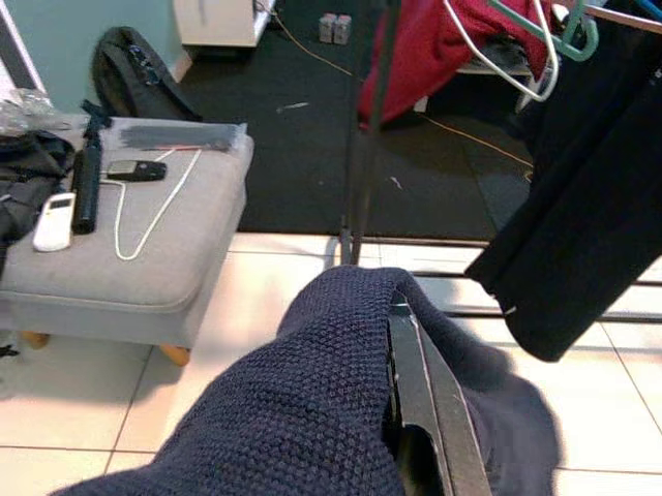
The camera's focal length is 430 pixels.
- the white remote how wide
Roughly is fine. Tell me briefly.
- For the white remote, the width is 0.06 meters.
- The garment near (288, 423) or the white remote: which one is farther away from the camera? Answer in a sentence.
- Seen from the camera, of the garment near (288, 423) and the white remote the further one is the white remote.
